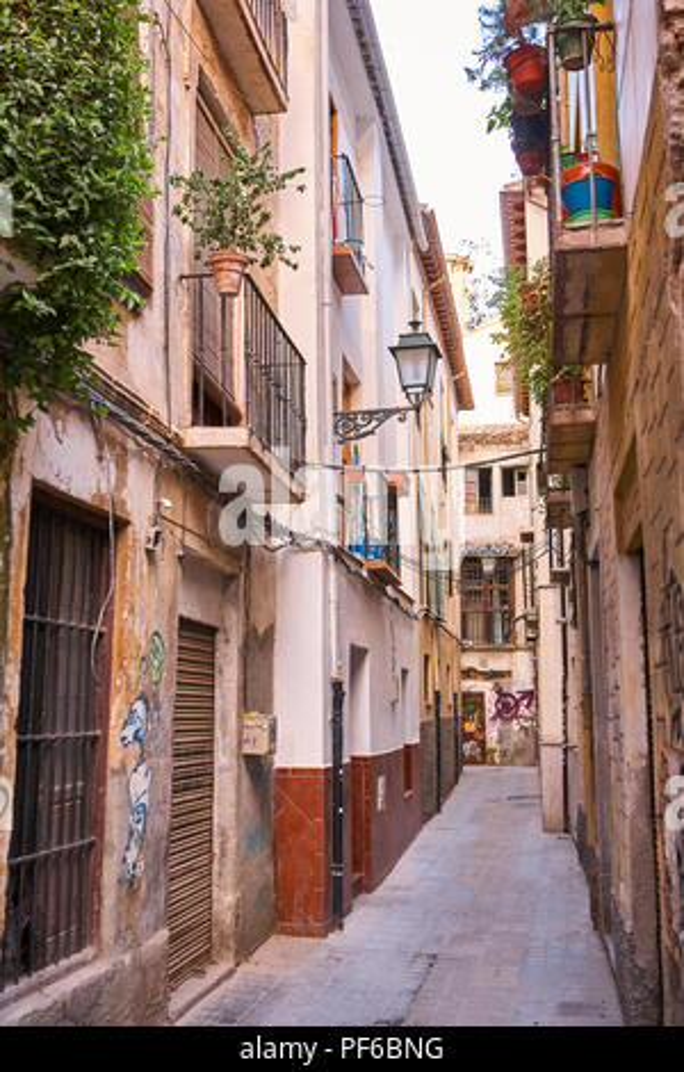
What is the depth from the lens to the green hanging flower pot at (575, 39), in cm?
634.4
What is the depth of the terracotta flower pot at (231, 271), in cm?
730.1
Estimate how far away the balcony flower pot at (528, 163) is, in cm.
807.8
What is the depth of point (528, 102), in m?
7.594
